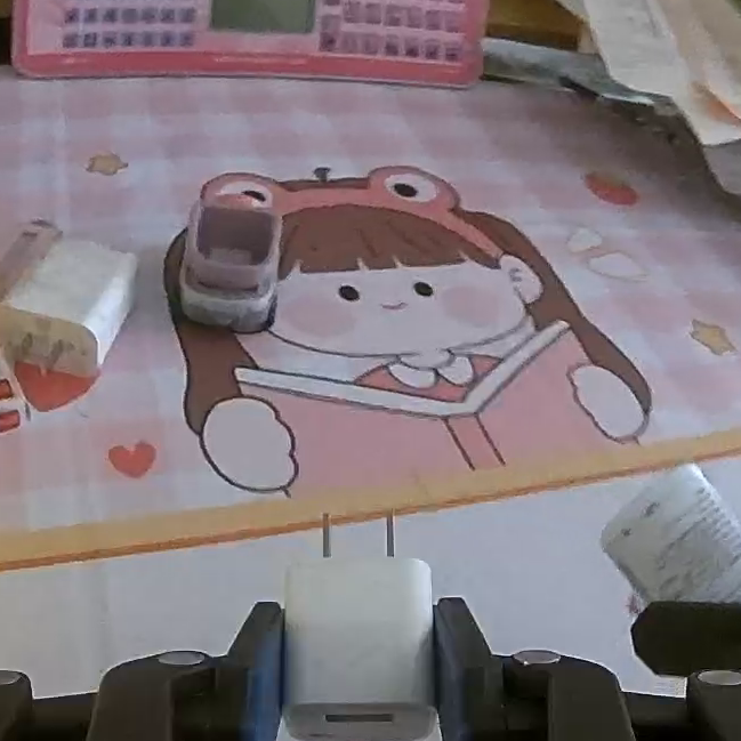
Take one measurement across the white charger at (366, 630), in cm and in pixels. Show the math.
Actual span ~ 2.4 cm
Edge pixels: (285, 632), (434, 630)
Apparent span = sqrt((434 - 285)**2 + (632 - 630)**2) = 149 px
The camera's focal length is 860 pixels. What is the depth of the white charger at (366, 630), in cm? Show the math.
Depth = focal length * actual span / apparent span = 860 * 2.4 / 149 = 13.9 cm
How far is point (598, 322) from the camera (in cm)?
41.3
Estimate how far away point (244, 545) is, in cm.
28.3
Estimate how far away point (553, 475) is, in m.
0.333
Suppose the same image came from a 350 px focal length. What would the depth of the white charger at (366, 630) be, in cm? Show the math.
Depth = focal length * actual span / apparent span = 350 * 2.4 / 149 = 5.6 cm
